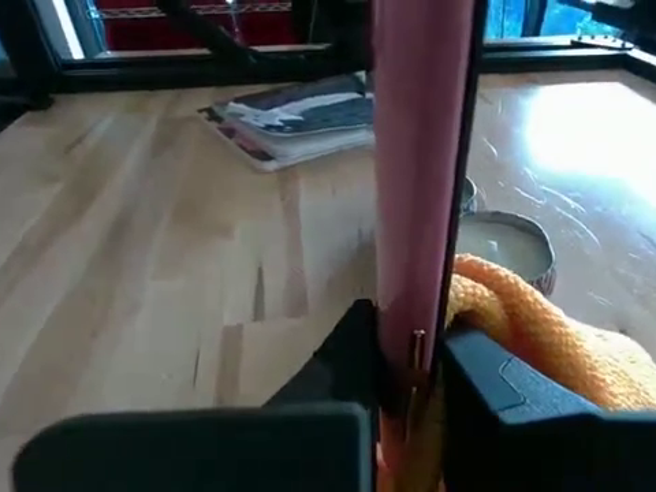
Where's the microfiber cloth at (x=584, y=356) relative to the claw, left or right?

right

